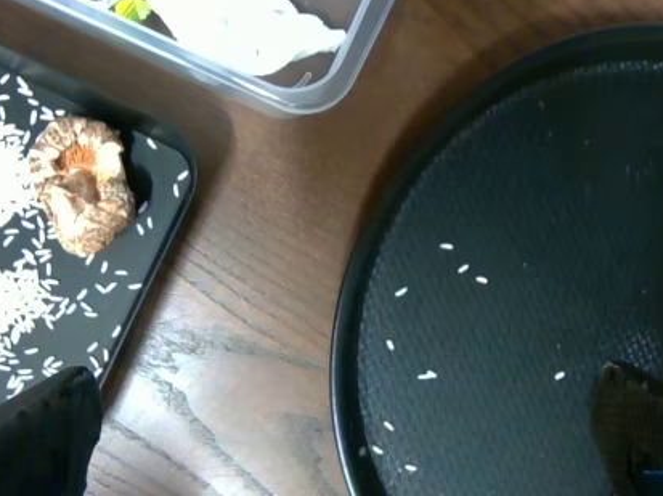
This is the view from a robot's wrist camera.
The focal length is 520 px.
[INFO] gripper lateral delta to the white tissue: 5.3 centimeters to the left
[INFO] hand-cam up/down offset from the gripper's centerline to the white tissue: 4.2 centimeters up
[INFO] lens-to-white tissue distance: 24.5 centimeters
